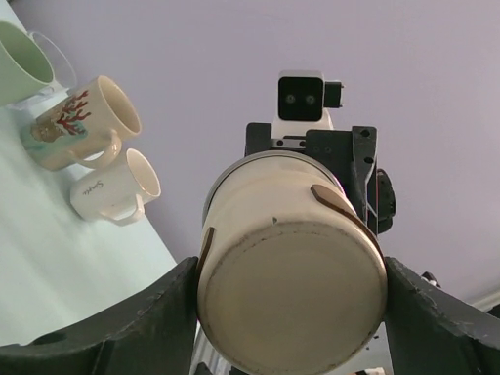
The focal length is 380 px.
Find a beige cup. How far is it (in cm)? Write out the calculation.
Location: (91, 123)
Edge pixels: (39, 164), (129, 100)
Span in the image = √((129 − 39)² + (164 − 100)²) = 110 px
True span ≈ 15.8 cm
Distance from the camera = focal length × true span ÷ span in the image = 380 × 15.8 ÷ 110 = 54.6 cm
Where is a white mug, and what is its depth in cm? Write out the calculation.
Location: (112, 194)
Edge pixels: (81, 216), (154, 171)
Span in the image = √((154 − 81)² + (216 − 171)²) = 86 px
True span ≈ 12.7 cm
Distance from the camera = focal length × true span ÷ span in the image = 380 × 12.7 ÷ 86 = 56.1 cm
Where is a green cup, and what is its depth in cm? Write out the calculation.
Location: (17, 70)
Edge pixels: (17, 26), (17, 101)
Span in the image = 101 − 26 = 75 px
True span ≈ 8.7 cm
Distance from the camera = focal length × true span ÷ span in the image = 380 × 8.7 ÷ 75 = 44.1 cm
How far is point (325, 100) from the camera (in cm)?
35.4
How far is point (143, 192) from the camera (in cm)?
55.8
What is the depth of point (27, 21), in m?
0.71
